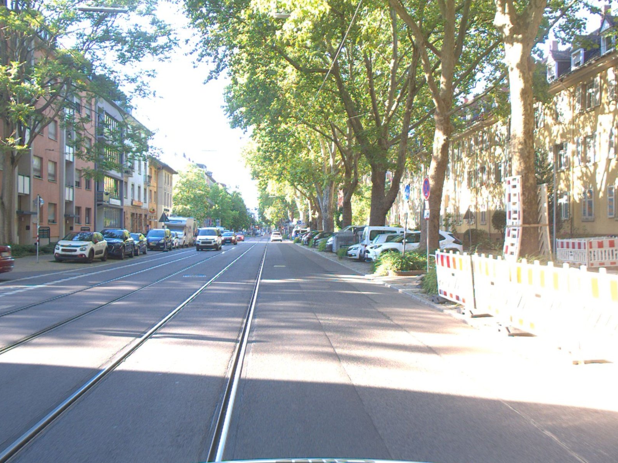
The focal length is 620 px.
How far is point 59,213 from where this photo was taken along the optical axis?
4526cm

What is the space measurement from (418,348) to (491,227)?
44.2m

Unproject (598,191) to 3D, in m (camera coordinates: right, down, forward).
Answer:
(15.77, -2.07, 34.35)

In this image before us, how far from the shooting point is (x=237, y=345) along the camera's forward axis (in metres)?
8.39

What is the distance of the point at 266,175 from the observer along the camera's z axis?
258ft

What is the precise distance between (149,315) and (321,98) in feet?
91.8

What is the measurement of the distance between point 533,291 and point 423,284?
7.41m

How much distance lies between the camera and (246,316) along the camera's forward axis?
11.2 metres

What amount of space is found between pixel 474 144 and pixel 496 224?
1440cm

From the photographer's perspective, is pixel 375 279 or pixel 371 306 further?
pixel 375 279

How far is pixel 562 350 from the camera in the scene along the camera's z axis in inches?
317

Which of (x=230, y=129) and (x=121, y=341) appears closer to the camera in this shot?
(x=121, y=341)

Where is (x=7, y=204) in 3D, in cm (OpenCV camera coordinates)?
(-1493, -128, 3049)

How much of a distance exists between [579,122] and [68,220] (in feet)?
120

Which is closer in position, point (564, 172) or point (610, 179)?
point (610, 179)

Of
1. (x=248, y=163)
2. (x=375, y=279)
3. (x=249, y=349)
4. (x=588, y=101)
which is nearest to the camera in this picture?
(x=249, y=349)

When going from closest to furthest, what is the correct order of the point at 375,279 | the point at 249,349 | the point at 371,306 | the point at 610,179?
the point at 249,349
the point at 371,306
the point at 375,279
the point at 610,179

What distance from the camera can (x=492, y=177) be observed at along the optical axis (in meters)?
50.3

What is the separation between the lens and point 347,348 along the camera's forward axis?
8.24 metres

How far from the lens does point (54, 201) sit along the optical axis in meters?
44.2

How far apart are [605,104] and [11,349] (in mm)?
33368

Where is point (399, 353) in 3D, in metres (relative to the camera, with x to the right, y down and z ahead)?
(1.17, 1.49, 8.07)

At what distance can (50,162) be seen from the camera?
43854 mm
